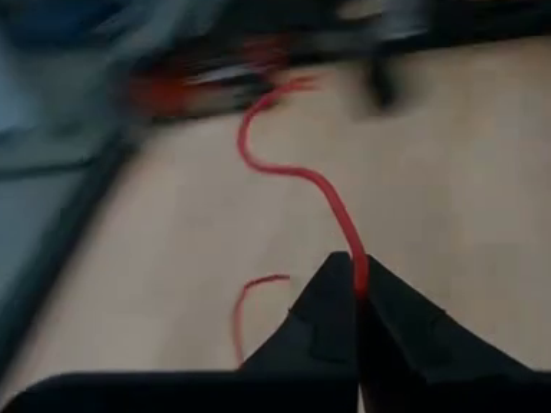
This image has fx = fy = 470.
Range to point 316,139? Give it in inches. 18.6 inches, roughly.
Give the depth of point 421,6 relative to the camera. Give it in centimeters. Somewhere near 53.9 centimeters.
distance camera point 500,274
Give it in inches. Estimated at 12.4 inches.
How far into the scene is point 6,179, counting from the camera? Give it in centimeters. 207.5 centimeters from the camera.
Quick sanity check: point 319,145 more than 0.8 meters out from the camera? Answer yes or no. No
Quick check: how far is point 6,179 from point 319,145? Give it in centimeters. approx 200.1 centimeters
